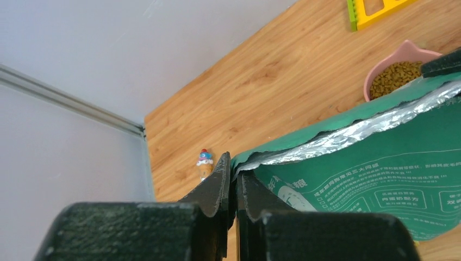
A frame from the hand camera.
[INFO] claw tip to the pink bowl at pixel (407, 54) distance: 16 in
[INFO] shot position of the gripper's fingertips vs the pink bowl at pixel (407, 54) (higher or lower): lower
